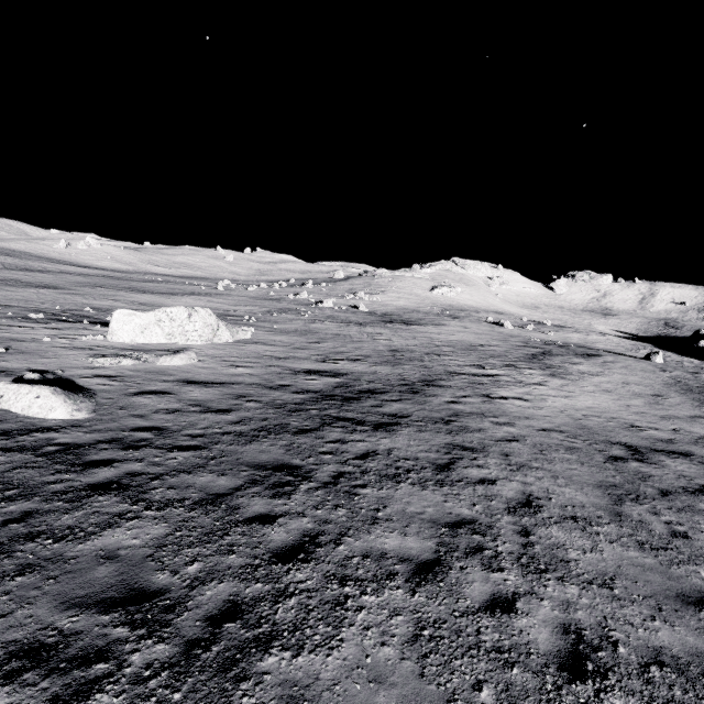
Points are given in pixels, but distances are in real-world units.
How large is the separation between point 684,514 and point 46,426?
54.1 feet

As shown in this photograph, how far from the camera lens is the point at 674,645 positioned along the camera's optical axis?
500cm

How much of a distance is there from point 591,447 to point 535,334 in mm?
45830

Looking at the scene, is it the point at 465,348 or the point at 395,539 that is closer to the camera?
the point at 395,539

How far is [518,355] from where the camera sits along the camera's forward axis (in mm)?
31125

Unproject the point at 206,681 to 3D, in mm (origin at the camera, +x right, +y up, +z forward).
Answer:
(-1554, -3512, 3752)

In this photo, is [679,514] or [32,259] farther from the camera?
[32,259]

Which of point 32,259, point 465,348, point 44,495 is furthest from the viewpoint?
point 32,259

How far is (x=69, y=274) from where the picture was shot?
49250 mm

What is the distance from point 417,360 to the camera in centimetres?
2472

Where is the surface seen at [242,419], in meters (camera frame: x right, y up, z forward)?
(-3.45, -2.14, 11.11)

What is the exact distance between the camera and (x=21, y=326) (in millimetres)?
19109

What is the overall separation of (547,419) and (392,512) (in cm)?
1127

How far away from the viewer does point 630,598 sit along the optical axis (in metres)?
5.79

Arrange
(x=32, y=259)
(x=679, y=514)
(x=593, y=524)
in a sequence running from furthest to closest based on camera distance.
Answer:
(x=32, y=259), (x=679, y=514), (x=593, y=524)

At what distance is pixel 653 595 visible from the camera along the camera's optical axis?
234 inches

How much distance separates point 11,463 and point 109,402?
13.0 feet

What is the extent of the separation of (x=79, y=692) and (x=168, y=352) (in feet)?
54.0

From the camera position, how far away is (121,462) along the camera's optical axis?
7.86m

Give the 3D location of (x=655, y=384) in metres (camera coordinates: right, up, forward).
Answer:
(23.51, -2.52, 27.31)

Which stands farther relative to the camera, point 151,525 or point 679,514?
point 679,514

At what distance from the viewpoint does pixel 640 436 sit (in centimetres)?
1473

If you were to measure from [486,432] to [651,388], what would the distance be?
20912 mm
